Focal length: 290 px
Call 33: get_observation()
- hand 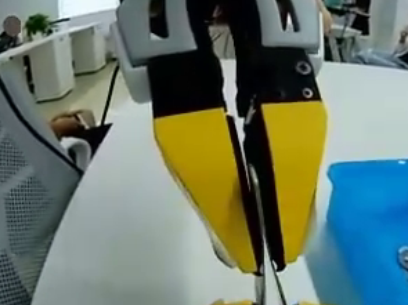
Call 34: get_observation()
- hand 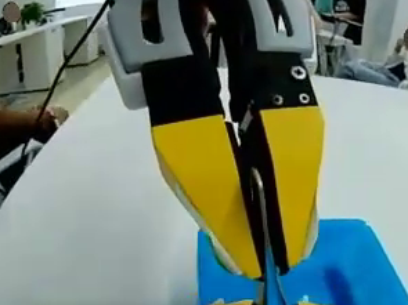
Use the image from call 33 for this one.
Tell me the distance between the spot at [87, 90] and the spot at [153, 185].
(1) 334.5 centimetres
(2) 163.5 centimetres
(1) 334.5 centimetres
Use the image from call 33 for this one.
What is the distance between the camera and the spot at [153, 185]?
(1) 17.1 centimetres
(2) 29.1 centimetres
(2) 29.1 centimetres
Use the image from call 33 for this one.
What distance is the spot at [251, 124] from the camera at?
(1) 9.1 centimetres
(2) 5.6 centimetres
(1) 9.1 centimetres
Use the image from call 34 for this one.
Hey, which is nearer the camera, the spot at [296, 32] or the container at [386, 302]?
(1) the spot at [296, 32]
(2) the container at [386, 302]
(1) the spot at [296, 32]
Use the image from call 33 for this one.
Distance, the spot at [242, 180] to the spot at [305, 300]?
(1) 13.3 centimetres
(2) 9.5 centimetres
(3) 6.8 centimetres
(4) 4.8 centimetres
(1) 13.3 centimetres
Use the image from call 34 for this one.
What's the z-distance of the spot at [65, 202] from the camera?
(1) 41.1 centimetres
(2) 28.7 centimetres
(2) 28.7 centimetres
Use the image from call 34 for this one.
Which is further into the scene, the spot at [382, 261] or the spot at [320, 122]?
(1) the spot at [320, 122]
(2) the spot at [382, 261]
(2) the spot at [382, 261]
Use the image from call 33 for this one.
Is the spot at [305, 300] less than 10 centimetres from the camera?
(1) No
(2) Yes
(1) No
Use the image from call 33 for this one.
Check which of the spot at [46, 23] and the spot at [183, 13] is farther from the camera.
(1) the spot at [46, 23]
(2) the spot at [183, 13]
(1) the spot at [46, 23]
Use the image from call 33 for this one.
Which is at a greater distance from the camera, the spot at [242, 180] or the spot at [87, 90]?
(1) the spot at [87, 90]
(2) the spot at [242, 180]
(1) the spot at [87, 90]
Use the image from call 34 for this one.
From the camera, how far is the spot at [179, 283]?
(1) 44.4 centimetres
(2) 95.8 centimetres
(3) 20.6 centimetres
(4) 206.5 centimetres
(3) 20.6 centimetres
